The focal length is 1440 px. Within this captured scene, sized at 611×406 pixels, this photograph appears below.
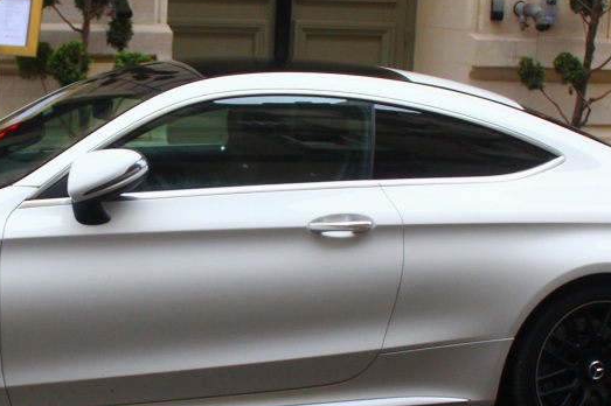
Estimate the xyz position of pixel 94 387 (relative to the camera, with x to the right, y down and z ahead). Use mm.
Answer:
(-775, 681, 5217)

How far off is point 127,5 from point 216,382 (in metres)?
5.56

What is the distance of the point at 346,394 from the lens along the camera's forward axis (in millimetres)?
5578

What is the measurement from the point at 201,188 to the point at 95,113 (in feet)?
1.98

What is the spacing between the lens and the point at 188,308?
17.3 ft

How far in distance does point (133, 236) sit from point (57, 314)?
1.31 ft

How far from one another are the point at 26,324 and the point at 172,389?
24.3 inches

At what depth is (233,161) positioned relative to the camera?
5.52 metres

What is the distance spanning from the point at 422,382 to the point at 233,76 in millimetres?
1417

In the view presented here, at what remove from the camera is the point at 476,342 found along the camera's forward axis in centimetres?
571

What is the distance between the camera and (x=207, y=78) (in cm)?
568

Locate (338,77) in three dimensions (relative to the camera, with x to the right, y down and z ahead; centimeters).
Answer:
(13, -51, 588)

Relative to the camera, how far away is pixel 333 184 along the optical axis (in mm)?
5597

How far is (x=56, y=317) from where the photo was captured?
5105 millimetres

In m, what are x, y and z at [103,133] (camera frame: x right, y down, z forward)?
(-0.76, -0.26, 5.37)

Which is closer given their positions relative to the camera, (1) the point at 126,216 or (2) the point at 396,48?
(1) the point at 126,216

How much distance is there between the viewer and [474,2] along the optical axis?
1219cm

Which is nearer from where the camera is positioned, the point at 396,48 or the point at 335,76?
the point at 335,76

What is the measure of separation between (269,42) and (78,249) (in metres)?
7.70

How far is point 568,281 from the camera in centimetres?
580
